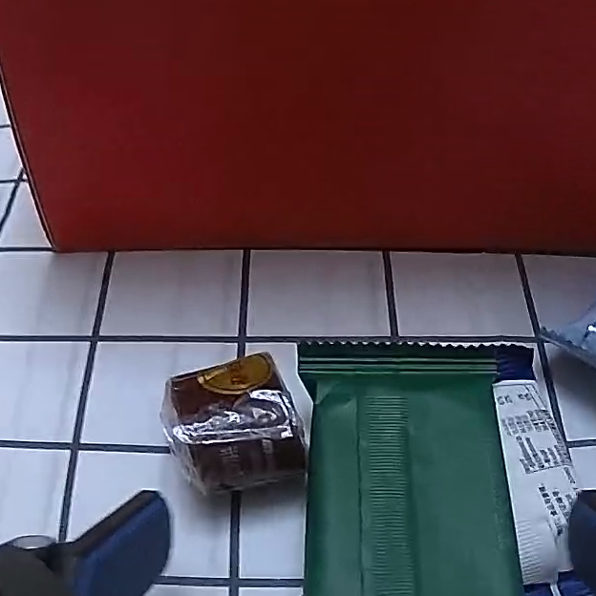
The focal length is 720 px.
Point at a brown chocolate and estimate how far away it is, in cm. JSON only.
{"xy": [235, 425], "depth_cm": 17.0}
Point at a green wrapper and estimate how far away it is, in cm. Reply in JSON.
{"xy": [412, 506], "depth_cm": 15.7}
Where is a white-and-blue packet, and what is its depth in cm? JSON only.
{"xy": [536, 468], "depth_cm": 17.8}
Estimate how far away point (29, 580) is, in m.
0.083
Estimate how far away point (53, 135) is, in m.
0.190
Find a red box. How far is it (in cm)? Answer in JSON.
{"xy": [407, 115], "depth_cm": 19.4}
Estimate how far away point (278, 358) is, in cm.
21.4
